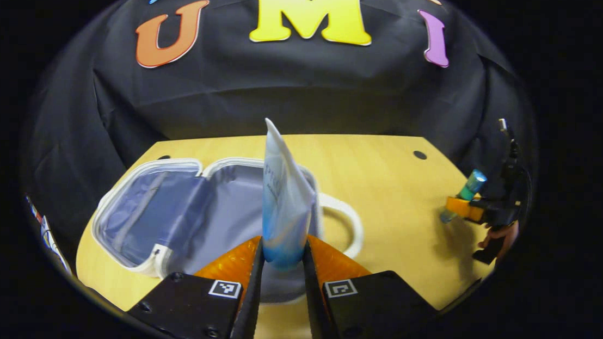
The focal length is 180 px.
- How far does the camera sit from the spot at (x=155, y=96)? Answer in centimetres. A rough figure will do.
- 37 cm
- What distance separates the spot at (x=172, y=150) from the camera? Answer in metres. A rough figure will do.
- 0.45 m
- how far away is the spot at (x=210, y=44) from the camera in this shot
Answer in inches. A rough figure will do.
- 12 in
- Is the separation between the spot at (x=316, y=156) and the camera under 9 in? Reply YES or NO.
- NO
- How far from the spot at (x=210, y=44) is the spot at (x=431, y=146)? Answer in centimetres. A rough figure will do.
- 86 cm
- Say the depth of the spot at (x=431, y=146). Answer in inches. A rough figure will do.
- 21 in
